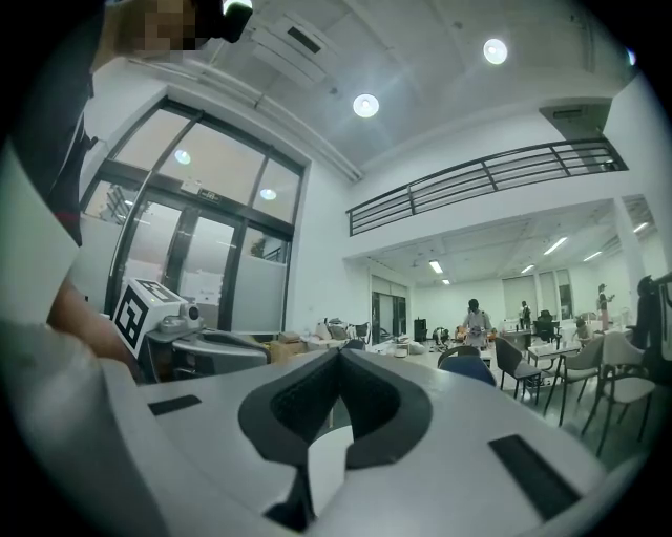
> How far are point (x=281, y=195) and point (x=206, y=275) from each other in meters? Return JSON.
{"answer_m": 2.40}
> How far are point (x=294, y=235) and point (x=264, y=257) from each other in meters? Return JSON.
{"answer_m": 0.84}
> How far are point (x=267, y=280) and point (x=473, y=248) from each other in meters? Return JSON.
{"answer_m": 4.95}
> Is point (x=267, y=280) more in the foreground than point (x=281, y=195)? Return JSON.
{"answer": true}
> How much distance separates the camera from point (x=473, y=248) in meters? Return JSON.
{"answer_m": 3.35}
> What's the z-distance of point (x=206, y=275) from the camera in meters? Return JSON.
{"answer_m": 2.16}
